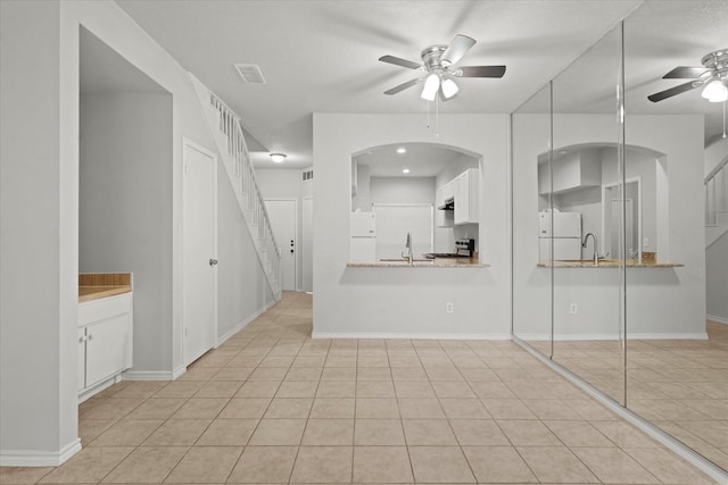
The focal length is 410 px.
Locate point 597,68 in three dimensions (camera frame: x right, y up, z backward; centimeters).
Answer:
(183, 136, -319)

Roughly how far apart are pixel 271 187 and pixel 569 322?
7081 mm

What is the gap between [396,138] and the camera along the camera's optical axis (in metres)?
4.98

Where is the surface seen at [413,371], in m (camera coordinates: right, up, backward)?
(0.46, -1.20, -3.77)

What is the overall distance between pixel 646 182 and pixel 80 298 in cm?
383

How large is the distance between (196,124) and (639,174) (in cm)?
374

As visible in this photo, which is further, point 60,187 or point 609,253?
point 609,253

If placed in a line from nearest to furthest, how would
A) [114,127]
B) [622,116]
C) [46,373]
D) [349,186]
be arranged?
1. [46,373]
2. [622,116]
3. [114,127]
4. [349,186]

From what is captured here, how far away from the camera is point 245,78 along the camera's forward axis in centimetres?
393

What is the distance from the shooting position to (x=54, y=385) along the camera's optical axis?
2.22 metres

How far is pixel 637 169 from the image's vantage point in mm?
2672

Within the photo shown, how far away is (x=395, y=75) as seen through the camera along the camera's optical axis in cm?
382

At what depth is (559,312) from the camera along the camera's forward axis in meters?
3.83

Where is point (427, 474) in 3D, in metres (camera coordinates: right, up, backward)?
(0.33, -1.21, -2.12)

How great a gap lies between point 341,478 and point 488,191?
3.81m

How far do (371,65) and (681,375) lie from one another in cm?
318

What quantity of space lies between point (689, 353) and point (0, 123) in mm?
3977

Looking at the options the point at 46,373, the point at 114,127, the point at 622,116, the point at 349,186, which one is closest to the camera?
the point at 46,373

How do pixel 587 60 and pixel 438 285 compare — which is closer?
pixel 587 60

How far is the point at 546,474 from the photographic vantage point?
2.12 m

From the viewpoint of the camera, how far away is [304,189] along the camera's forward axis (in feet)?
29.9

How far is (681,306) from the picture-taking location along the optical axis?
2.30m

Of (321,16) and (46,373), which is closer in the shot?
(46,373)
